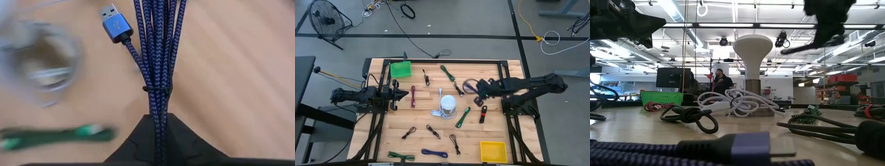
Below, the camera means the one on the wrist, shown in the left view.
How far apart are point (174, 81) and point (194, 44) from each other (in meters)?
0.069

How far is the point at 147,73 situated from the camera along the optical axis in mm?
105

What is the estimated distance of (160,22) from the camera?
0.108m

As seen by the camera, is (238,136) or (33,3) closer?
(238,136)

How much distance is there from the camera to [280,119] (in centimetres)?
29.4

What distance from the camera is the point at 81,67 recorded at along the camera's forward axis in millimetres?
294

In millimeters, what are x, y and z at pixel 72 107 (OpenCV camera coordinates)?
(-115, 37, 285)

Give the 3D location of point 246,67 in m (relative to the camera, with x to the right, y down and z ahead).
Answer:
(0.156, -0.025, 0.309)

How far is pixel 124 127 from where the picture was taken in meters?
0.282

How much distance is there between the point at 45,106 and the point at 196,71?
23.9 centimetres

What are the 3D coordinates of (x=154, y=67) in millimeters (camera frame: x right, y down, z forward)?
(4, -8, 104)

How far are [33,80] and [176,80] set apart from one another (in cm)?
21.6

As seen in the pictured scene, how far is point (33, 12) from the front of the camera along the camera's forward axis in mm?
316

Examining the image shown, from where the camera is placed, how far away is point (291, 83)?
12.06 inches

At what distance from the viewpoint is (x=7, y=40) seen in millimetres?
277

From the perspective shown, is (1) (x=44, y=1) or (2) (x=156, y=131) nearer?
(2) (x=156, y=131)

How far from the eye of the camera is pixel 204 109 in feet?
0.960

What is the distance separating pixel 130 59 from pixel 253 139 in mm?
221

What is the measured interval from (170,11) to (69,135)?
0.232 metres

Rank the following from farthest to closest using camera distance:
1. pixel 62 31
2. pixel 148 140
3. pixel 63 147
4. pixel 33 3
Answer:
1. pixel 33 3
2. pixel 62 31
3. pixel 63 147
4. pixel 148 140

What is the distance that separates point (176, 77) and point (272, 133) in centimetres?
16.4

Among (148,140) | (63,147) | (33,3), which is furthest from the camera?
(33,3)

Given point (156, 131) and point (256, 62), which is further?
point (256, 62)
